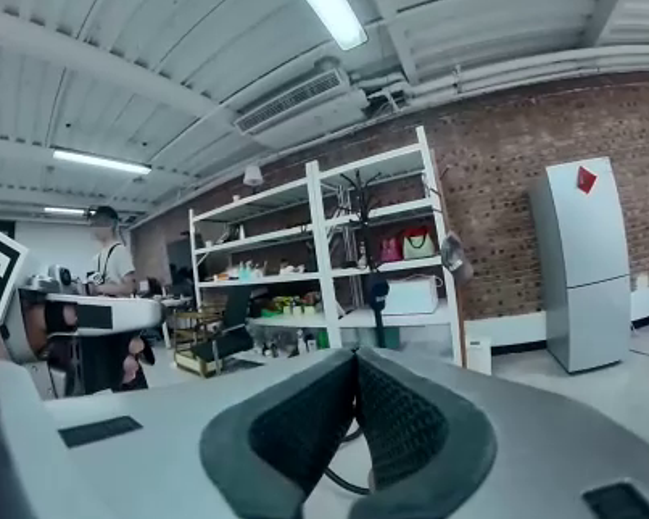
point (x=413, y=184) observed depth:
2.30 metres
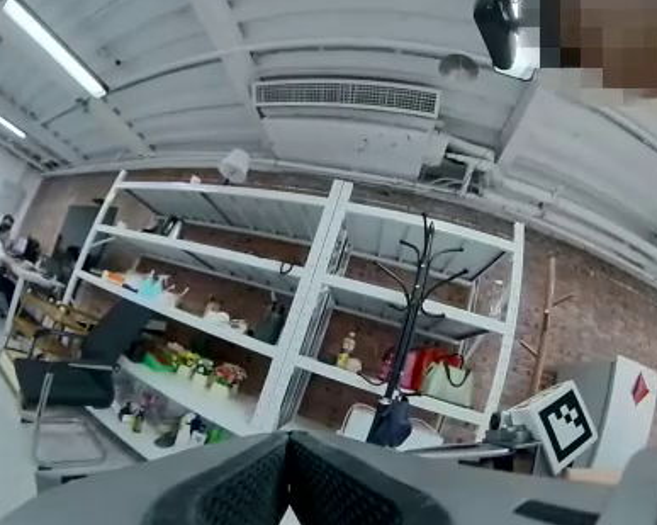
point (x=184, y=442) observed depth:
1.14 metres
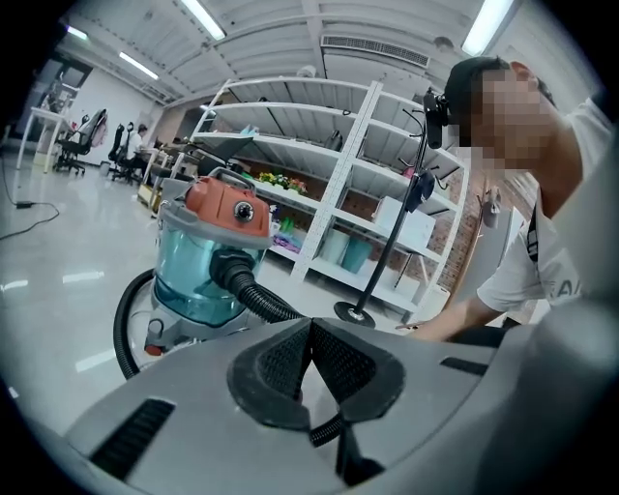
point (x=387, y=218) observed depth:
1.05 metres
